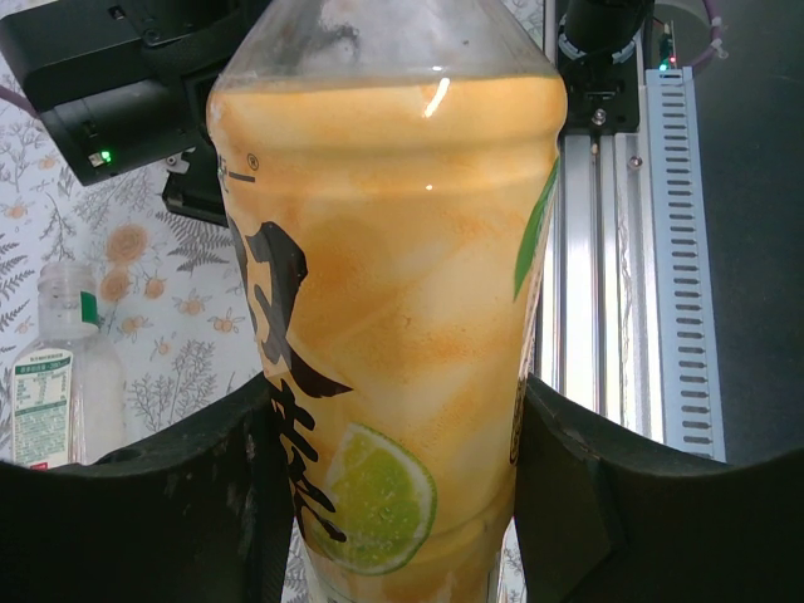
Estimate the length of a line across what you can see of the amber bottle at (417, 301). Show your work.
Actual size ≈ 5.2 cm
Endpoints: (248, 301), (537, 301)
Size in the image = 537 - 248 = 289 px
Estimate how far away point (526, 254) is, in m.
0.079
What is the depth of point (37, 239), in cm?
46.8
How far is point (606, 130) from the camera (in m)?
0.426
